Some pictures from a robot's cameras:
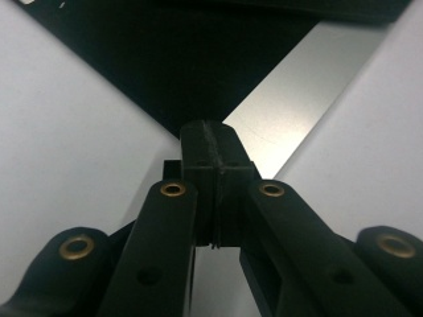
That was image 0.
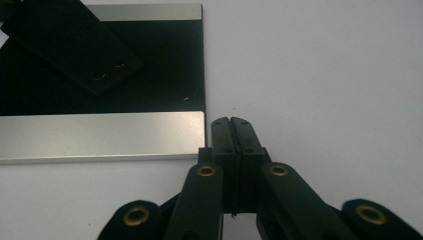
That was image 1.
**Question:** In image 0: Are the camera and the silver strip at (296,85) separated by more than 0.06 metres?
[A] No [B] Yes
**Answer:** B

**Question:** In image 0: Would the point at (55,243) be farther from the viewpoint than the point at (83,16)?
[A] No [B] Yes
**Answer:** A

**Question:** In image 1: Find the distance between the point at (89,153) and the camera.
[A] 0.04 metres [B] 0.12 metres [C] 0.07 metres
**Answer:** B

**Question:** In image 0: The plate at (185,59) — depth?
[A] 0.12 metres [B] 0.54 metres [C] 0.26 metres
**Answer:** A

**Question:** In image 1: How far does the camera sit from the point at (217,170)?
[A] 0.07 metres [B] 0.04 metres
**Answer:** A

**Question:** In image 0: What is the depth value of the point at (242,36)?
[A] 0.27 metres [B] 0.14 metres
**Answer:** B

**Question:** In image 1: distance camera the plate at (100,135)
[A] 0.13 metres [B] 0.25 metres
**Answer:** A

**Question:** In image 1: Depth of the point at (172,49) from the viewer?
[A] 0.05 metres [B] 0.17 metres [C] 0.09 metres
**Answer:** B

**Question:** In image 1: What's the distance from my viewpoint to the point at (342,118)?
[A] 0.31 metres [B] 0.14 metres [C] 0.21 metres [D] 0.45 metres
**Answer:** B

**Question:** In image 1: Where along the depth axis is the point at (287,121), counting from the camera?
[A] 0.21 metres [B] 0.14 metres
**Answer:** B

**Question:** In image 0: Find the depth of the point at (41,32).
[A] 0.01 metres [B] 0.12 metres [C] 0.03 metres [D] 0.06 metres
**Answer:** B

